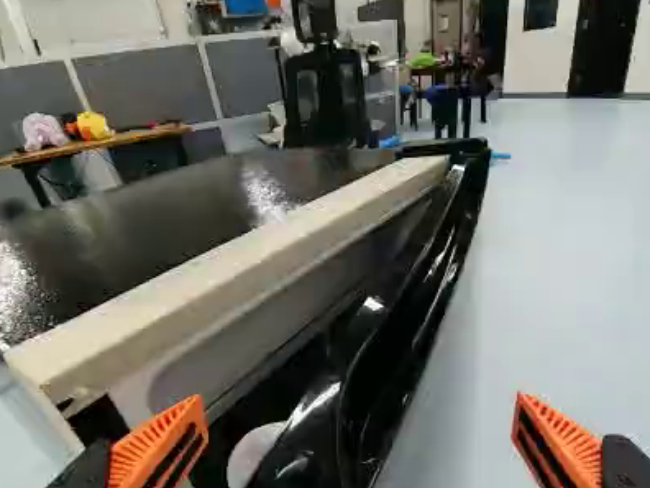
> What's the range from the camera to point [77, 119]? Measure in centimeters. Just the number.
256.9
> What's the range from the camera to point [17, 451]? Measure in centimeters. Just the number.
116.0
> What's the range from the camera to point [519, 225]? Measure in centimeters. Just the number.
217.8
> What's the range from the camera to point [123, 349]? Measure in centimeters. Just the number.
18.3
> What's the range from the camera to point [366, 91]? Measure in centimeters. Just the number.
371.6
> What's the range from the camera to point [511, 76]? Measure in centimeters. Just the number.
748.8
